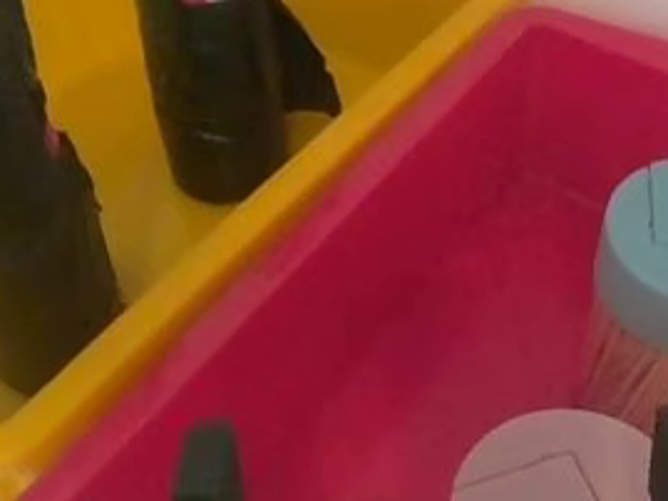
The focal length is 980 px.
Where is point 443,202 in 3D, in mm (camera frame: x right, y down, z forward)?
(35, -15, 308)

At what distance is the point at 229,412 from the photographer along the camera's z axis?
0.824 feet

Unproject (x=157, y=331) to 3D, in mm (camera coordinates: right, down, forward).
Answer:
(-42, 19, 238)

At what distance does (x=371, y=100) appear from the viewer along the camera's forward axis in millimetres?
290

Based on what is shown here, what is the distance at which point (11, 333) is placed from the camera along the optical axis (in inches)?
11.16

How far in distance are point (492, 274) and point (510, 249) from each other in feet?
0.041

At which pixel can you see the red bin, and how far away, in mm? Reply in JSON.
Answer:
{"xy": [356, 291], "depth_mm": 283}

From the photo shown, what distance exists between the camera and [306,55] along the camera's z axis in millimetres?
340

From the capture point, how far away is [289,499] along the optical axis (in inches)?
11.01

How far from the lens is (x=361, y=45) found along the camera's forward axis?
0.390 metres

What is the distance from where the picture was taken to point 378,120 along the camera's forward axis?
0.284 m

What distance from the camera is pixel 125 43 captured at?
413 millimetres

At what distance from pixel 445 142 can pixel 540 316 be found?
66 mm

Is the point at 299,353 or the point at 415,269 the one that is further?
the point at 415,269

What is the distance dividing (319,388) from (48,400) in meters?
0.087

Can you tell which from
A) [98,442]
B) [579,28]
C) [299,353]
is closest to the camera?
[98,442]

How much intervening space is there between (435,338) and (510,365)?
0.025 meters

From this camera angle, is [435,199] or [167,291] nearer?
[167,291]
